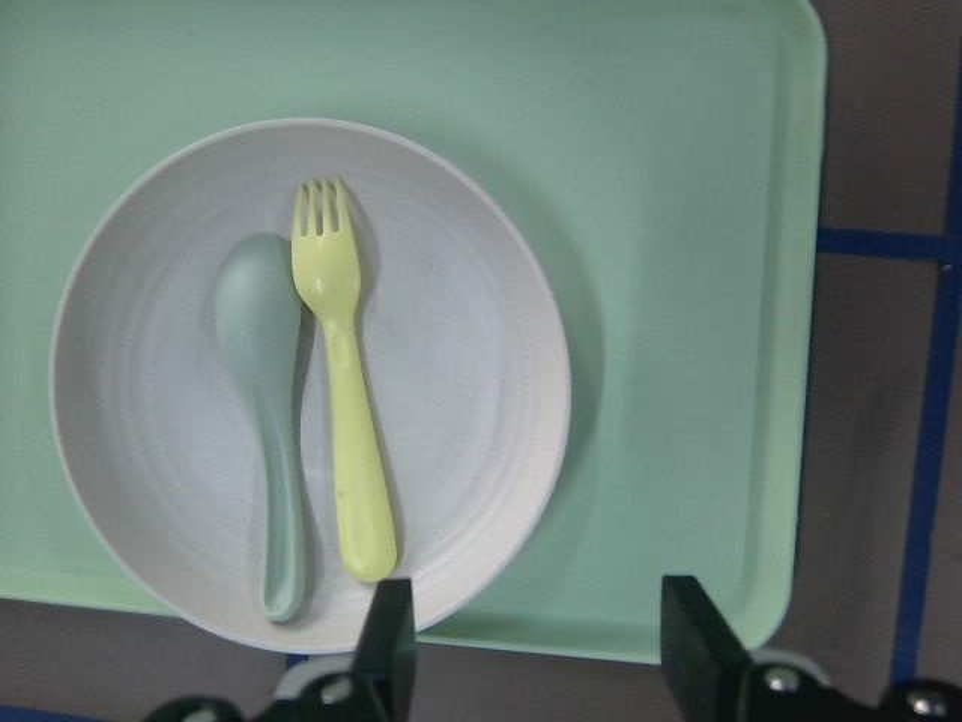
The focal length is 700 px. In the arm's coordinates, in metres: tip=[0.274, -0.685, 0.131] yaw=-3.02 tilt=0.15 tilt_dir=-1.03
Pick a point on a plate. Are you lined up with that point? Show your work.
Plate: pixel (459, 322)
Going straight down, the gripper lands at: (536, 528)
Gap right in the picture ≈ -0.029 m
Gap up in the picture ≈ 0.078 m
Picture right, in the arm's axes = (cos(yaw), sin(yaw)) = (cos(-3.02), sin(-3.02)) = (-0.993, -0.121)
Picture up, in the arm's axes = (-sin(yaw), cos(yaw)) = (0.121, -0.993)
Move = gap right × picture right + gap up × picture up = -0.029 × (-0.993, -0.121) + 0.078 × (0.121, -0.993) = (0.038, -0.074) m
Goal = tip + move = (0.274, -0.685) + (0.038, -0.074) = (0.312, -0.759) m
Length of the move = √(0.038² + (-0.074)²) = 0.083 m
Lined up (within 0.02 m)? 0.083 ≥ 0.02, so no
